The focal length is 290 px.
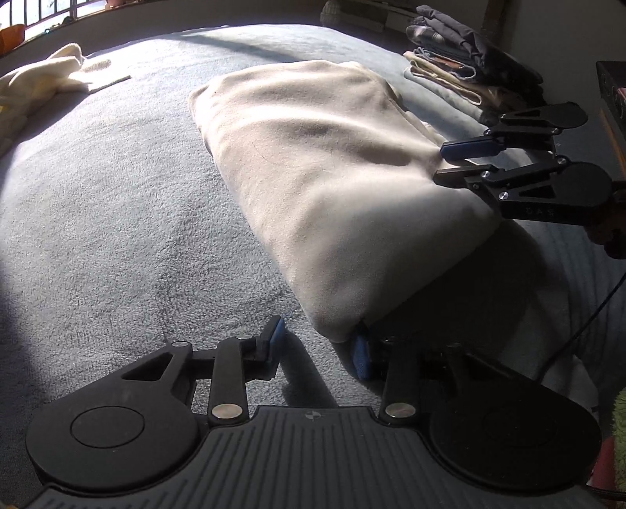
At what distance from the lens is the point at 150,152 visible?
0.758ft

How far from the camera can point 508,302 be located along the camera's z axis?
192 mm

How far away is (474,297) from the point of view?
0.190m

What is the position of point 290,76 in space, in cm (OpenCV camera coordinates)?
(-2.1, -16.0, 22.4)

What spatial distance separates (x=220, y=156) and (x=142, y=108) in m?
0.216

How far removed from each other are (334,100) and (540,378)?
0.903 ft

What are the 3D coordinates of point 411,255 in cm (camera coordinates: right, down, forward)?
(4.9, -0.1, 14.5)

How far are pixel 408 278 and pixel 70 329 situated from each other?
0.196 metres

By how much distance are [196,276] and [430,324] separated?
0.146 m

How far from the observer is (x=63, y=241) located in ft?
0.519

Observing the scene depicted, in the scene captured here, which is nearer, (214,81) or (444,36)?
(214,81)

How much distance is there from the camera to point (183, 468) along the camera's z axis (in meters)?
0.042

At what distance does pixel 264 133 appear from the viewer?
177mm

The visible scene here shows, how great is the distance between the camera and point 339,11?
3.015ft

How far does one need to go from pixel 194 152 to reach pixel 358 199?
0.561ft

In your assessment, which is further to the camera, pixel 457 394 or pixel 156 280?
pixel 156 280

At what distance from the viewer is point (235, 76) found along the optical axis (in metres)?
0.211

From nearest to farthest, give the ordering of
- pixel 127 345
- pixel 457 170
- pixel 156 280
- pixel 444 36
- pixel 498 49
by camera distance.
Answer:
pixel 127 345 → pixel 156 280 → pixel 457 170 → pixel 498 49 → pixel 444 36

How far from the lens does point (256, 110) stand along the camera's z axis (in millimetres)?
192

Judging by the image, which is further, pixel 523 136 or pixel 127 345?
pixel 523 136

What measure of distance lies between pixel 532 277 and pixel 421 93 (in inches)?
16.37

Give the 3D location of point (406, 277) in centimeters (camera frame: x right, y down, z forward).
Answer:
(4.7, 1.0, 14.5)

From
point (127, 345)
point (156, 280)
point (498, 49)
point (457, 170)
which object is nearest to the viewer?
point (127, 345)
